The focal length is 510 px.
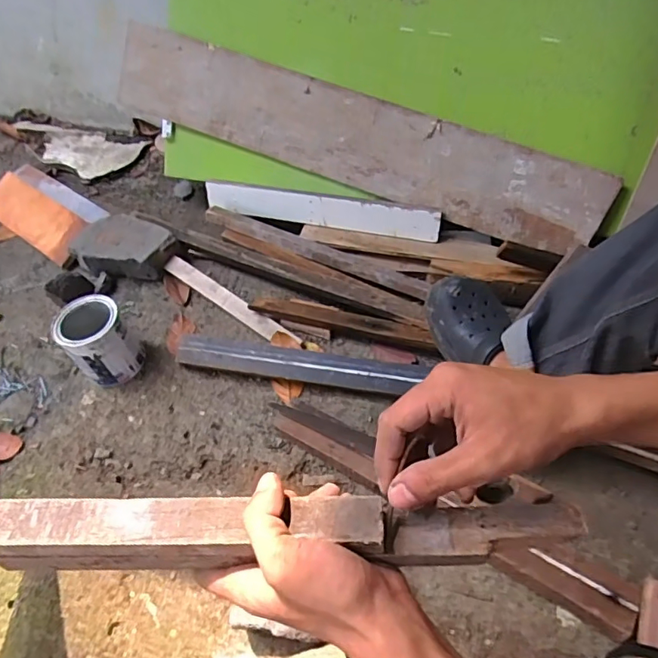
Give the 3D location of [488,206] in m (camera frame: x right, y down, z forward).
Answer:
(0.305, -0.234, 0.976)

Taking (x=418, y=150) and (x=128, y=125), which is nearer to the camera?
(x=418, y=150)

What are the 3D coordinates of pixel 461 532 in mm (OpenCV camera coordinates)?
(81, 124, 311)

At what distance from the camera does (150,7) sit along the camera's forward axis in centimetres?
117.5

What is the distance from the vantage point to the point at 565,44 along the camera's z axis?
0.94m

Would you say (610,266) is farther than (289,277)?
No

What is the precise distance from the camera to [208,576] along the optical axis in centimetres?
31.8

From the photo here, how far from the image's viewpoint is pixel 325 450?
2.551 feet

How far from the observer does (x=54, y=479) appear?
0.81 meters

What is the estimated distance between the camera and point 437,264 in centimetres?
97.4

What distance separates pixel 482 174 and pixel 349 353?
42.1cm

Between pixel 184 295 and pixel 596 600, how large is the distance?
33.17 inches

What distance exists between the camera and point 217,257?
105.2cm

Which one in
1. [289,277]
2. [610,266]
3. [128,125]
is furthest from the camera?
[128,125]

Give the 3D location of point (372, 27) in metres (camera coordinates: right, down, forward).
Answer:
(0.081, -0.560, 0.948)

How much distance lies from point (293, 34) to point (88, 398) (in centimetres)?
79.7

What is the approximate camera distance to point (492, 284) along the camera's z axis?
93.9 cm

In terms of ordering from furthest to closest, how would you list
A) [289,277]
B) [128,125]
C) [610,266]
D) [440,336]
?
[128,125], [289,277], [440,336], [610,266]

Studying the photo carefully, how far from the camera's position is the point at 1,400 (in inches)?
36.43

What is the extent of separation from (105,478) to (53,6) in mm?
1144

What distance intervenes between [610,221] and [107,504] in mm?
976

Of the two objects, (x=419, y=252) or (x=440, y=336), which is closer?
(x=440, y=336)

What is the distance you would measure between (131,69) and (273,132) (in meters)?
0.32
